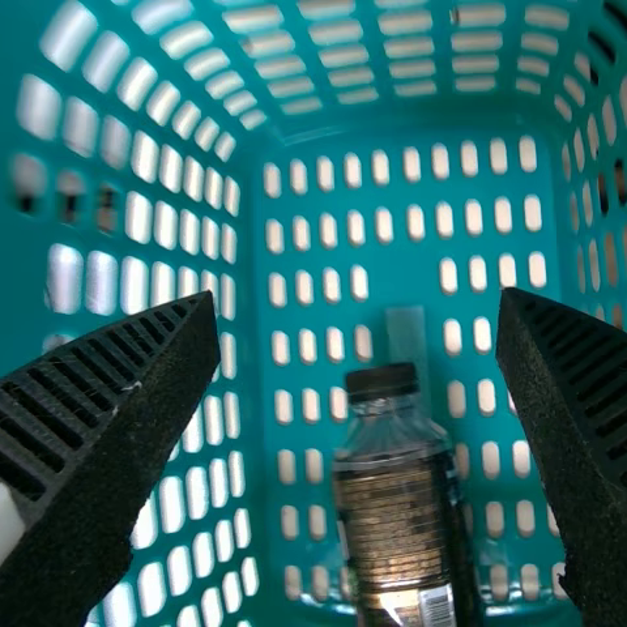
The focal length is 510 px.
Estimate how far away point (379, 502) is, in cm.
24.4
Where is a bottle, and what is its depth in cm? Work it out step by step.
Location: (396, 524)
Opposite edges: (339, 512), (458, 490)
Apparent size = sqrt((458 - 339)^2 + (512 - 490)^2) = 121 px
Real size ≈ 6.0 cm
Depth = focal length * real size / apparent size = 510 * 6.0 / 121 = 25.3 cm
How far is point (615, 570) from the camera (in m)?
0.074
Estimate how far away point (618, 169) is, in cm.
23.3
